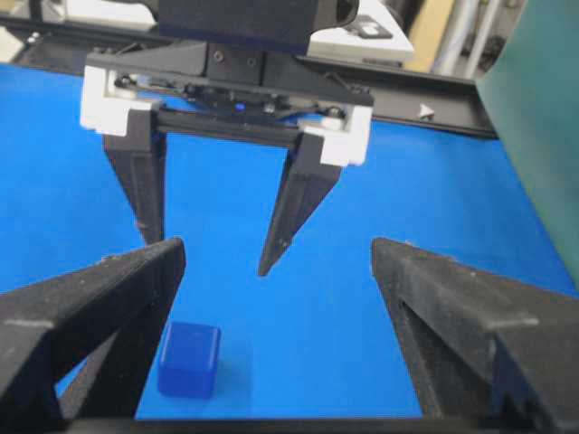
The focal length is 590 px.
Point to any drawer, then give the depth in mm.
no drawer in this image
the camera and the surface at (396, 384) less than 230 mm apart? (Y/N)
N
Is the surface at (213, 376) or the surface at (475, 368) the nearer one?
the surface at (475, 368)
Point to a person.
not visible
